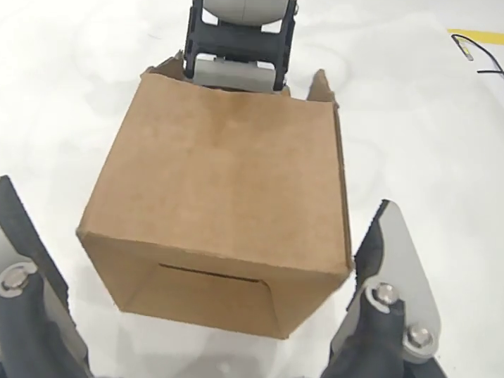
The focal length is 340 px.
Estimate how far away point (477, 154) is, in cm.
23.9
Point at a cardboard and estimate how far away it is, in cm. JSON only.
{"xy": [215, 218], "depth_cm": 9.8}
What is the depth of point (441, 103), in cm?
27.2
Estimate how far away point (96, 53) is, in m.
0.289
